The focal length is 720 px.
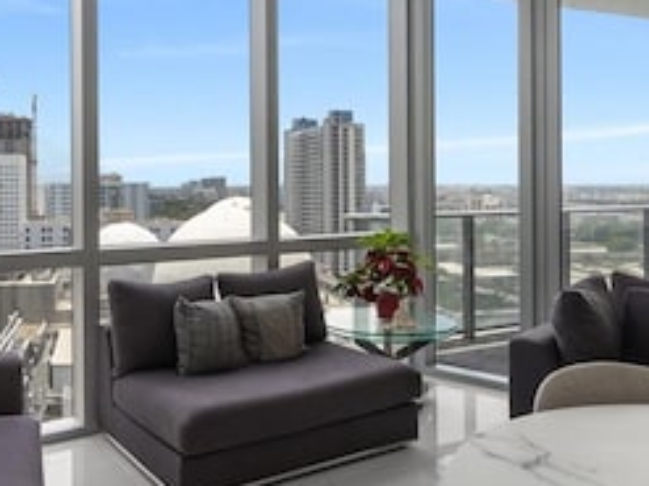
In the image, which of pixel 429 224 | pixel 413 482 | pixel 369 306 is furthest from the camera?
pixel 429 224

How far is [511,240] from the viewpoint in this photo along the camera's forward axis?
14.9 ft

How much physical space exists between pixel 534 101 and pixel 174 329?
97.4 inches

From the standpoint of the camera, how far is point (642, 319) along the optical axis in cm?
350

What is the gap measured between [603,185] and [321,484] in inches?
91.3

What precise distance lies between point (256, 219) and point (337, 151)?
762 mm

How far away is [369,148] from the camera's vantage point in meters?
4.79

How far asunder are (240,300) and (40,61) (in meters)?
1.56

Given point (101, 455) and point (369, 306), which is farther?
point (369, 306)

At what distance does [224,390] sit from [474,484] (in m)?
1.80

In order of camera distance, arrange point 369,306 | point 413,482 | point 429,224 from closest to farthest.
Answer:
point 413,482, point 369,306, point 429,224

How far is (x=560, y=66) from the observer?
167 inches

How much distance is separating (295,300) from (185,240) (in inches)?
31.8

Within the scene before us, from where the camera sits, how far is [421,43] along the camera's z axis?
15.6 feet

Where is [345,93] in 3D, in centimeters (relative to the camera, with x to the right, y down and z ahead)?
(12, -99, 465)

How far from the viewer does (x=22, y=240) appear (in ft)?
11.2

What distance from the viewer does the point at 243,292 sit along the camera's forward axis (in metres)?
3.67

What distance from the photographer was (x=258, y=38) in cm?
418

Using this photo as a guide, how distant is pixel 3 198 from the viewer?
3.36 metres

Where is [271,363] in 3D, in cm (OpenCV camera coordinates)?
(-27, 55, 345)

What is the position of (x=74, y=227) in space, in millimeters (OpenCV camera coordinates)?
(-1289, -88, 3581)
